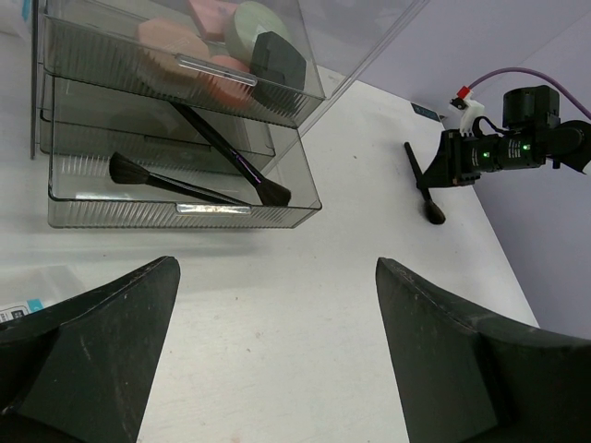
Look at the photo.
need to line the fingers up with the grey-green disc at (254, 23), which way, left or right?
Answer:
Left.
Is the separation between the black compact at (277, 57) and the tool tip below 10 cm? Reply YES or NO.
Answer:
NO.
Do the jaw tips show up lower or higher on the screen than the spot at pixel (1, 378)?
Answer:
Higher.
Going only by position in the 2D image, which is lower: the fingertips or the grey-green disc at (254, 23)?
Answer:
The fingertips.
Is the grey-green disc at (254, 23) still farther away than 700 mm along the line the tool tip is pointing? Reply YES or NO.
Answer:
NO.
